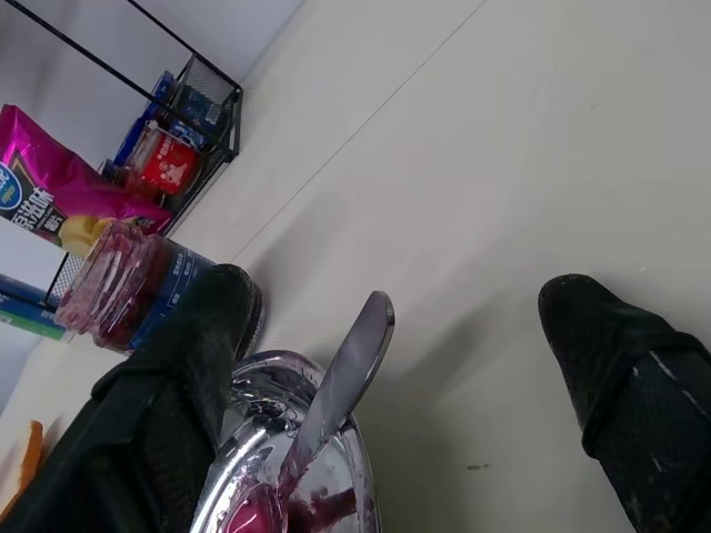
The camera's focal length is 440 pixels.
Where along the depth axis is the point at (x=274, y=34), counting from the camera (inches)? Answer in a sentence.
The point at (x=274, y=34) has a depth from the camera of 21.4 inches.

The point at (x=649, y=23) — depth (inches)? Answer in a sentence.
From where the picture was taken, the point at (x=649, y=23) is about 5.4 inches away.

Distance from the point at (x=193, y=185) to the point at (x=116, y=401) (inches)? Answer in a sentence.
The segment joining the point at (x=116, y=401) and the point at (x=193, y=185) has a length of 18.2 inches.

Give me the direct distance from the point at (x=407, y=302) to the point at (x=649, y=23). [inches] Answer in a sentence.
Going straight from the point at (x=407, y=302) to the point at (x=649, y=23) covers 4.6 inches.

Please estimate how far the point at (x=598, y=429) lies from the point at (x=274, y=34). [inches] Answer in a sentence.
The actual distance between the point at (x=598, y=429) and the point at (x=274, y=34) is close to 22.9 inches.

Would the point at (x=407, y=302) be more than 4 inches from the camera in this shot?
Yes

